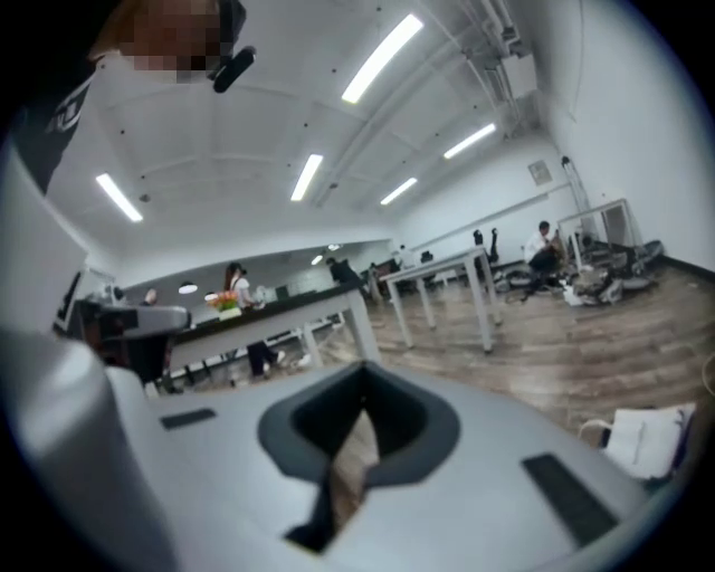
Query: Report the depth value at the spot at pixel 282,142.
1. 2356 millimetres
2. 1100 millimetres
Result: 1.
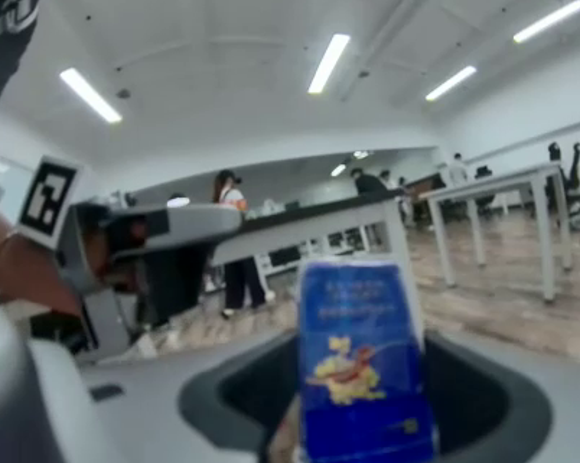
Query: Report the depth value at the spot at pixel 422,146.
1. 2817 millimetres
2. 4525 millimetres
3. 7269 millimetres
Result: 2.
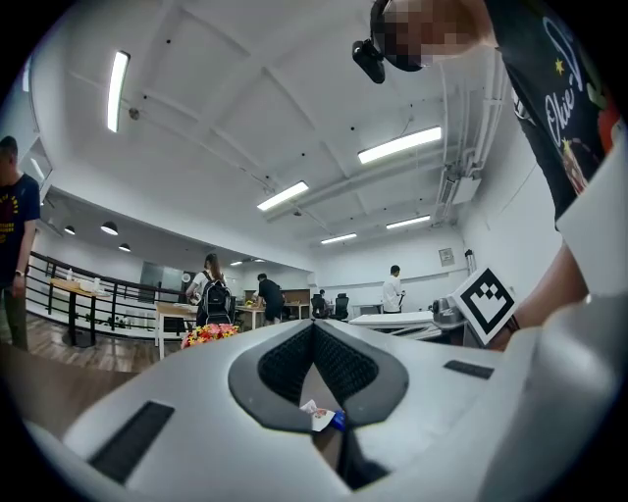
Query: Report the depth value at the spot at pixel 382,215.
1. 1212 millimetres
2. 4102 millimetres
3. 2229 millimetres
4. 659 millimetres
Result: 2.
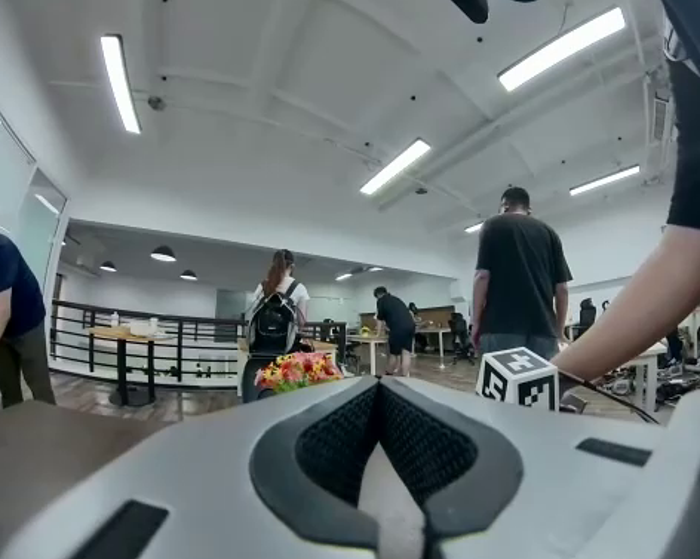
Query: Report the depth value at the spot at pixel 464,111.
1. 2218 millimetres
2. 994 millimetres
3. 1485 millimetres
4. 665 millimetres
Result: 1.
